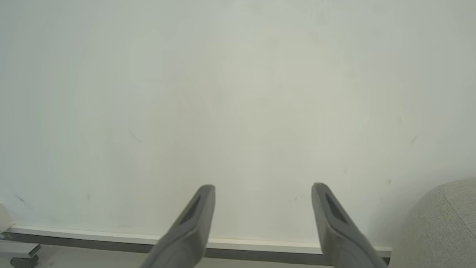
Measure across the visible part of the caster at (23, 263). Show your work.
Actual size ≈ 6.6 cm
Endpoints: (11, 265), (36, 262)
Size in the image = √((36 - 11)² + (265 - 262)²) = 25 px
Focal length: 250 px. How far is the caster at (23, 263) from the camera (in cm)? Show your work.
Distance = focal length × actual size / size in the image = 250 × 6.6 / 25 = 66.0 cm
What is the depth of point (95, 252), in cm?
72.5
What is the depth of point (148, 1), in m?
0.41
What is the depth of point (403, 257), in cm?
39.6
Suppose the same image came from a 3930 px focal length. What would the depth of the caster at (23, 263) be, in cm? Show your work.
Distance = focal length × actual size / size in the image = 3930 × 6.6 / 25 = 1037.5 cm
